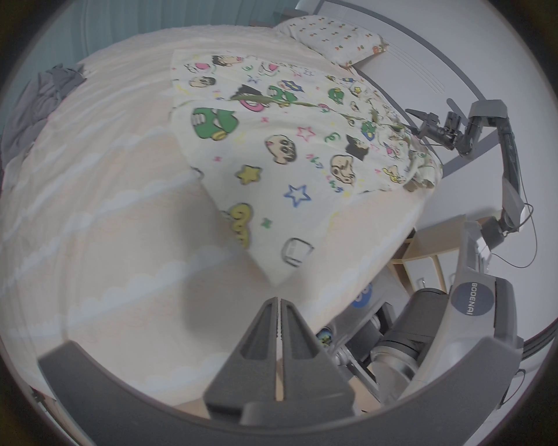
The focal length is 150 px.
From where this photo was taken, how far away is the spot at pixel column 339, row 210?
A: 15.1 cm B: 2.3 cm C: 8.1 cm D: 4.3 cm
A
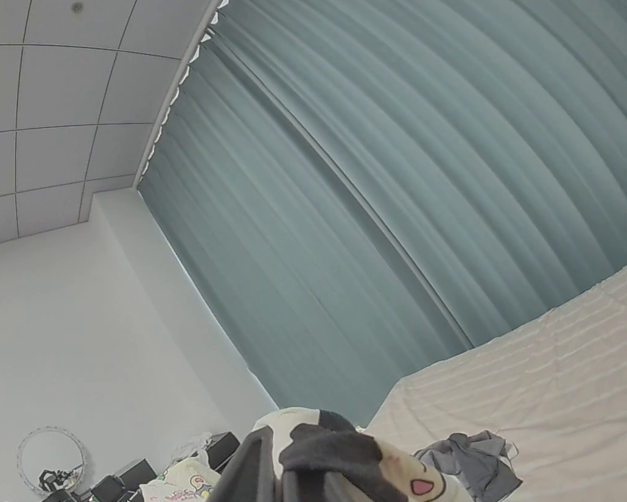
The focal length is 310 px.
From where this photo was taken, how far away is the spot at pixel column 302, row 213?
A: 186.2 cm B: 129.6 cm C: 90.2 cm D: 267.4 cm
A
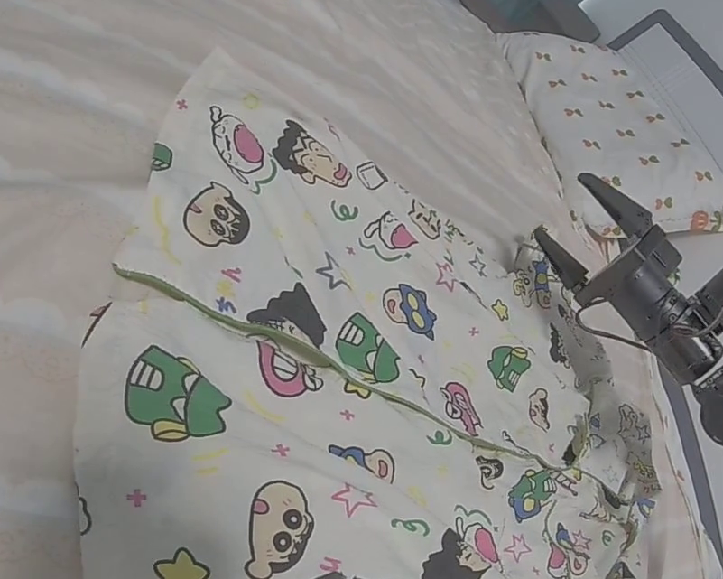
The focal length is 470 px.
From where this photo was taken, how far away is the spot at pixel column 96, row 238?
A: 21.4 cm B: 32.8 cm
A
